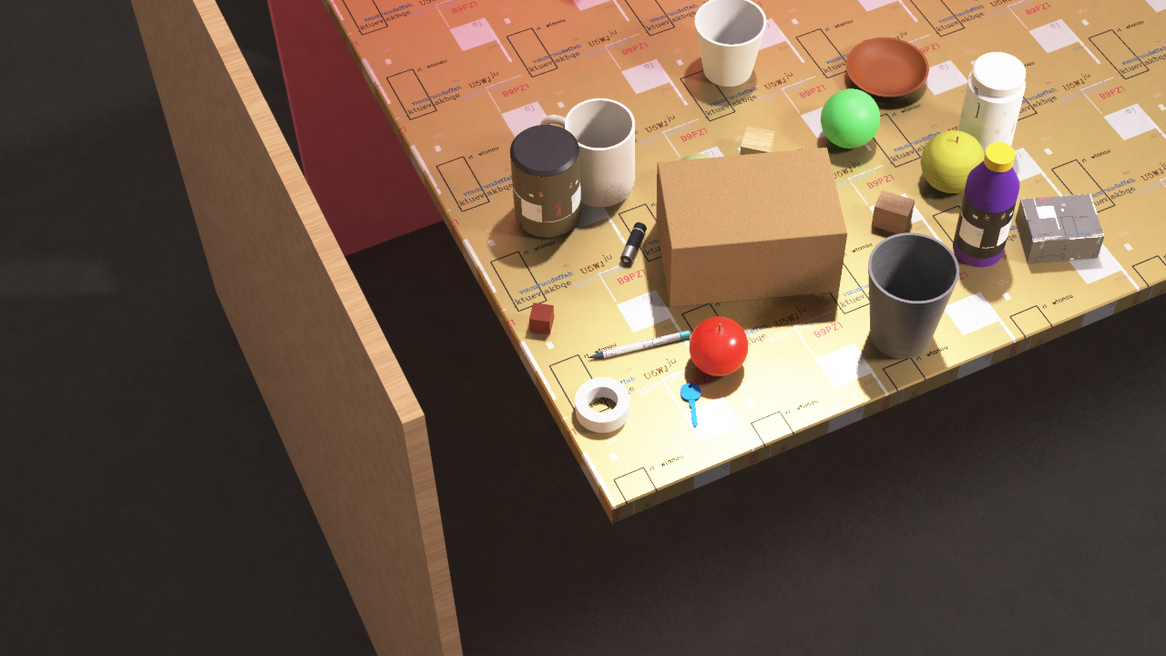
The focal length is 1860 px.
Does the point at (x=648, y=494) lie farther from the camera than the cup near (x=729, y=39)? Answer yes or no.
no
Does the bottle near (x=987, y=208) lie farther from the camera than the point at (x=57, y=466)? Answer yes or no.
no
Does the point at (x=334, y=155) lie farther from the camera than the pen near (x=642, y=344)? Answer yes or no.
yes
